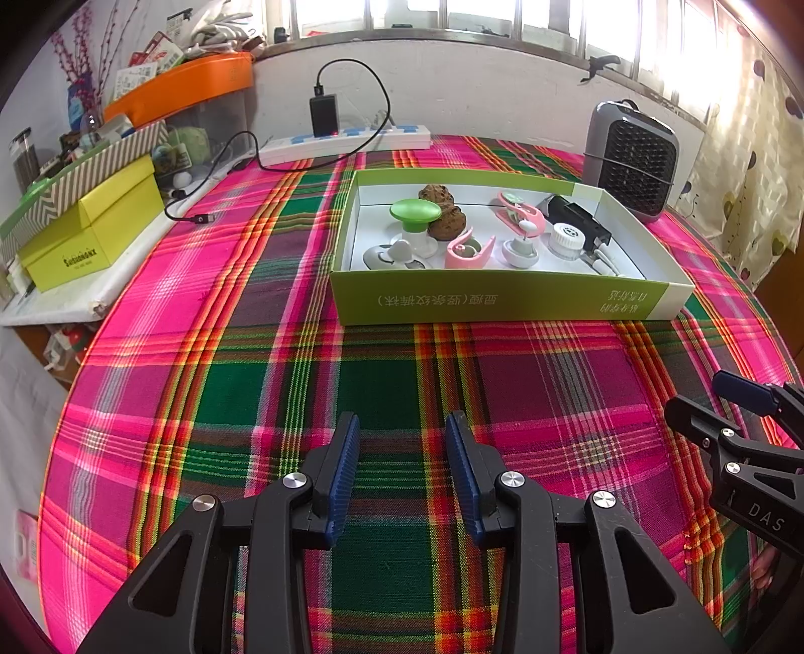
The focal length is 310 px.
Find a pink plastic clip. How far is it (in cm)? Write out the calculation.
Pixel: (465, 253)
Opposite edges: (448, 244), (489, 258)
Size in pixels = √((489 - 448)² + (258 - 244)²) = 43 px
True size ≈ 2.6 cm
Distance = focal length · true size / size in pixels = 310 · 2.6 / 43 = 18.7 cm
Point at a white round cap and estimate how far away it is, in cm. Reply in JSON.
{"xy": [568, 239], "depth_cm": 19.1}
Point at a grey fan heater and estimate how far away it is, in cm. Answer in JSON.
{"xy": [632, 151], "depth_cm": 20.9}
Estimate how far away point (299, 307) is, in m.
0.173
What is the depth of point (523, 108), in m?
0.437
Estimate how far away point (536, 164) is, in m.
0.368
